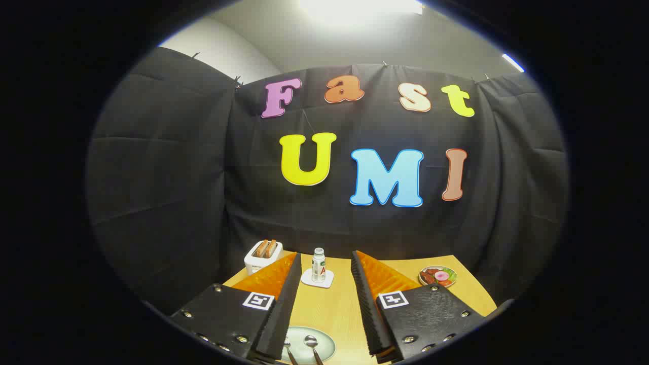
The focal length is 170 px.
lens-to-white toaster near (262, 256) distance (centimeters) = 54.7
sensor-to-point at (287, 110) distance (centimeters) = 80.7
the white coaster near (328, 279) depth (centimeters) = 62.2
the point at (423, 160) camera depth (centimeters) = 70.9
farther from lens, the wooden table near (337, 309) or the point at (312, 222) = point at (312, 222)
